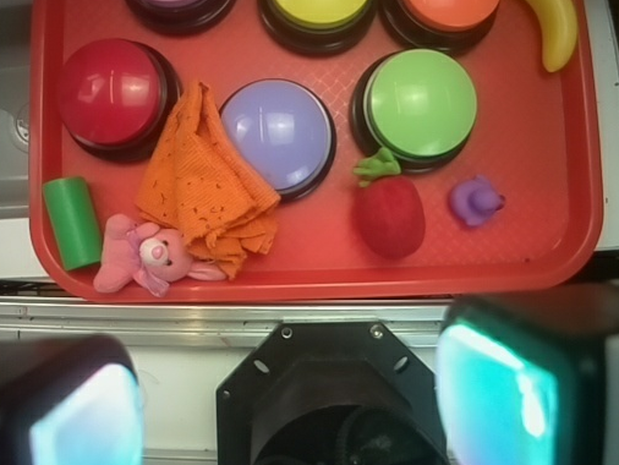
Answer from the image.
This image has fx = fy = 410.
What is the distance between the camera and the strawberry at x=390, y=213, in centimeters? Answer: ~25.3 centimeters
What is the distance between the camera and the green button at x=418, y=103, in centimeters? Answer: ~25.8 centimeters
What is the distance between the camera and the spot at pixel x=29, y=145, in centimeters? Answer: ~26.7 centimeters
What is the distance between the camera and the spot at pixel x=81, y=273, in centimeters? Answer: ~27.5 centimeters
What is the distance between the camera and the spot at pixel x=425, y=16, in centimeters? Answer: ~26.2 centimeters
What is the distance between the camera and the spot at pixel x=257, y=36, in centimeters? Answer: ~28.6 centimeters
